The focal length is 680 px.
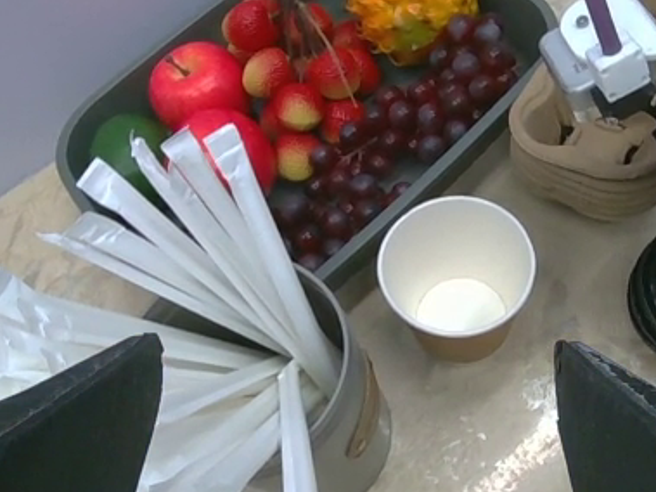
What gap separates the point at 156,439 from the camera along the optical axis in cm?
25.2

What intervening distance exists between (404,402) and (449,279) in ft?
0.288

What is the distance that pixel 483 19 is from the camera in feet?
1.593

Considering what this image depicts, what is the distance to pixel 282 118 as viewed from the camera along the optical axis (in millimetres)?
500

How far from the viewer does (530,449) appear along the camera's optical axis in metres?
0.407

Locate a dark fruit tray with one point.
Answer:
(87, 132)

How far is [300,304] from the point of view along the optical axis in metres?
0.326

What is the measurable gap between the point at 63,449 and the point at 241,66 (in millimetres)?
457

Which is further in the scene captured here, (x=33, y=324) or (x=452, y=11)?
(x=452, y=11)

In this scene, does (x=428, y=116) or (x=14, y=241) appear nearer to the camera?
(x=428, y=116)

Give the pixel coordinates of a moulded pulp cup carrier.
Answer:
[589,156]

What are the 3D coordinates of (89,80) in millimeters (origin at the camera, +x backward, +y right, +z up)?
(-569, -194, 135)

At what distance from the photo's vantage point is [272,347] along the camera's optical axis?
370 millimetres

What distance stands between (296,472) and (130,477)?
0.124m

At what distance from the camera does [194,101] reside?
51.2 cm

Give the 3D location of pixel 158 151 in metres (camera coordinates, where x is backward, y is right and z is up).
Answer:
(-0.505, -0.123, 0.069)

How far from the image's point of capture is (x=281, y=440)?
0.937ft

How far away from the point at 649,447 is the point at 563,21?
0.240 m

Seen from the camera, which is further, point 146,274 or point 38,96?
point 38,96
